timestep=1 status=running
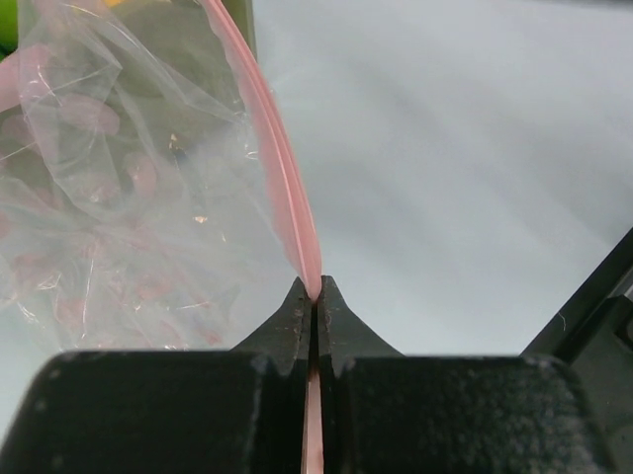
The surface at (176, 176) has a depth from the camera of 329 mm.
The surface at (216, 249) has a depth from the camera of 324 mm.
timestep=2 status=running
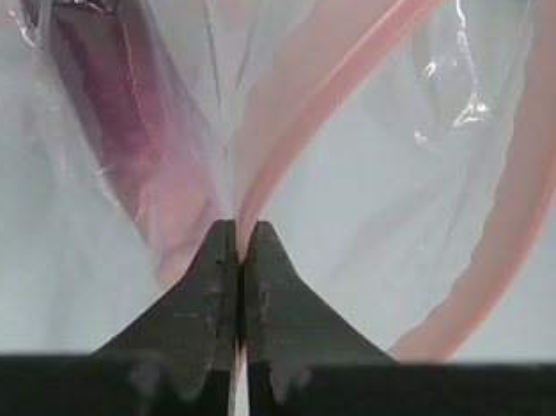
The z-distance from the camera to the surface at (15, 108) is 296 mm.
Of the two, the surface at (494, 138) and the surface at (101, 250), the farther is the surface at (494, 138).
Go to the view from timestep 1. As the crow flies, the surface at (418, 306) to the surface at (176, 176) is 230 mm.
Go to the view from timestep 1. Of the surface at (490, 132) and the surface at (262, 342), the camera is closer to the surface at (262, 342).
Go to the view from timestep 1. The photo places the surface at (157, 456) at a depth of 29 mm.
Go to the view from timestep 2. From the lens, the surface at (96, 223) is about 303 mm away.
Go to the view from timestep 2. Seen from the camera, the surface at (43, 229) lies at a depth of 298 mm.
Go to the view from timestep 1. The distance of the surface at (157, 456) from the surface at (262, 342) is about 55 mm.
